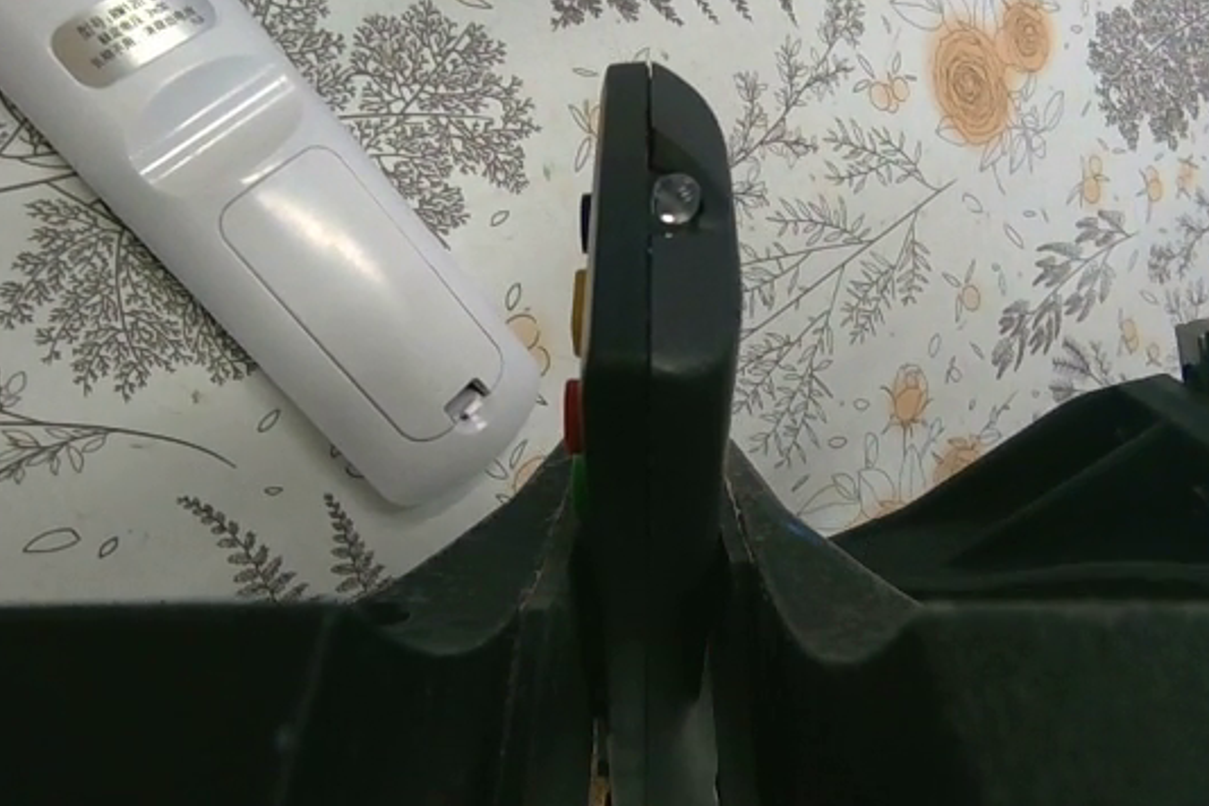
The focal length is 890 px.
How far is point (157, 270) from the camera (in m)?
0.18
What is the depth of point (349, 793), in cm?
3.3
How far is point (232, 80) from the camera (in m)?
0.17
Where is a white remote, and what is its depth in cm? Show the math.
Location: (96, 14)
Opposite edges: (147, 245), (311, 89)
Apparent size = √((311 − 147)² + (245 − 89)²) = 226 px
True size ≈ 4.3 cm
Depth = focal length × true size / apparent size = 890 × 4.3 / 226 = 16.9 cm
